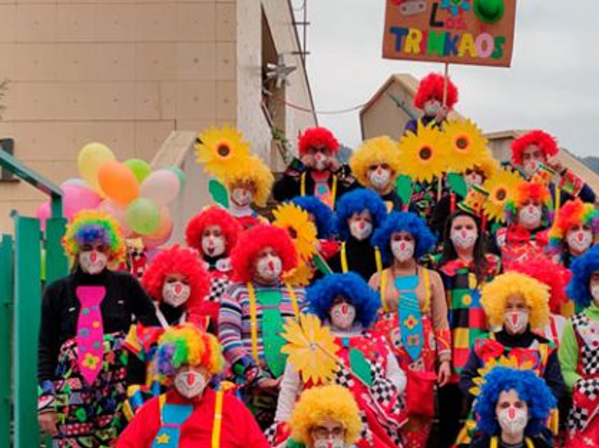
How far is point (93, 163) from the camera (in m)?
7.836
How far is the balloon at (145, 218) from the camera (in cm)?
741.8
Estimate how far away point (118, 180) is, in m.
7.648
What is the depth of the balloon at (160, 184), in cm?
799.6
